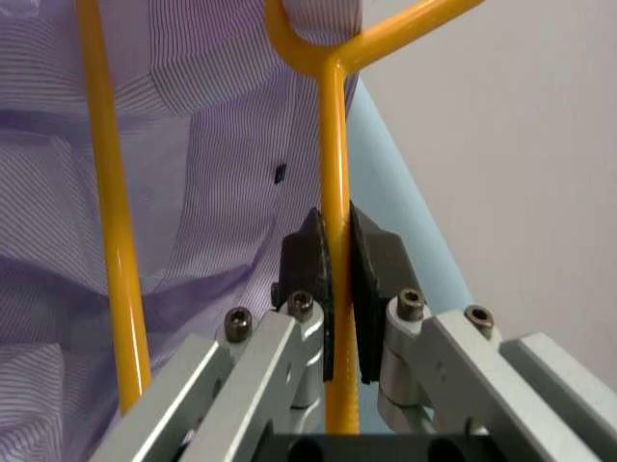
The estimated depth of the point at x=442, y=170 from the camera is twenty-four inches.
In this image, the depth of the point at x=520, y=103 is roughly twenty-three inches.
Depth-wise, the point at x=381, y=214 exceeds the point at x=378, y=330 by sixteen inches.
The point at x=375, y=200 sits twenty inches from the camera.
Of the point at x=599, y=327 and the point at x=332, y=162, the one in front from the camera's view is the point at x=332, y=162.
